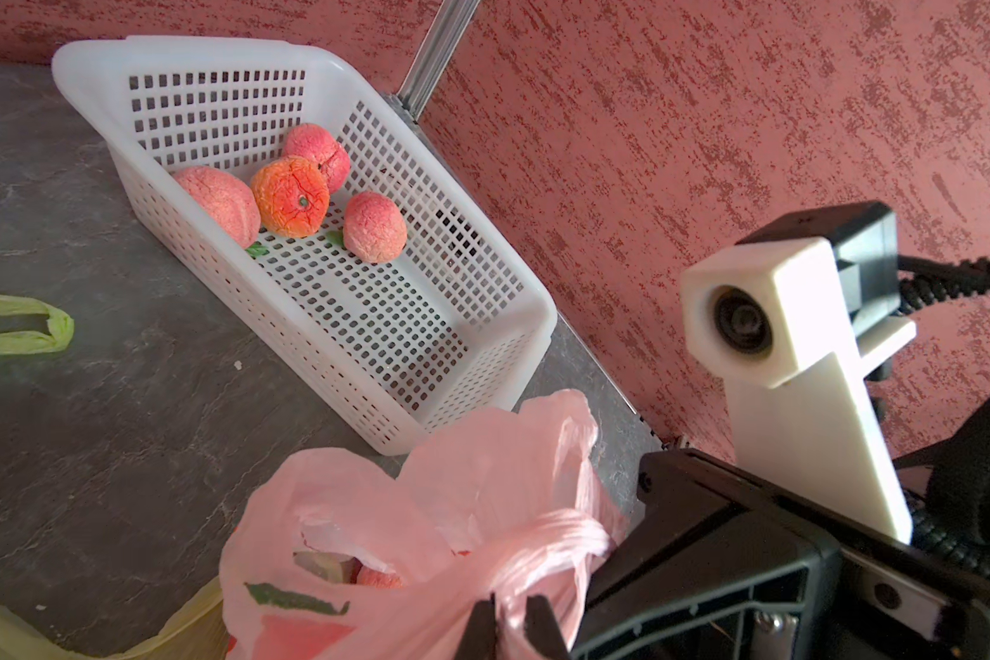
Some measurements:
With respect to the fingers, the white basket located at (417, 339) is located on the left.
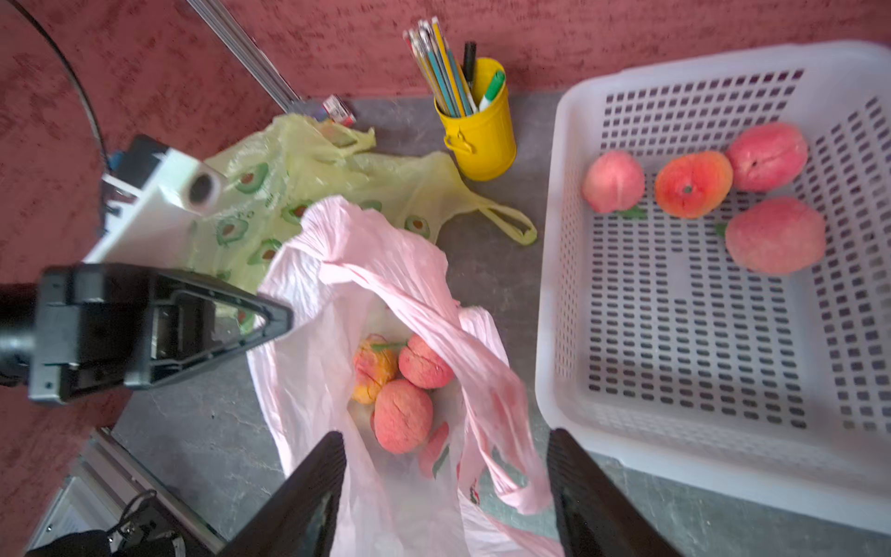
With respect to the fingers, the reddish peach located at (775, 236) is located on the right.
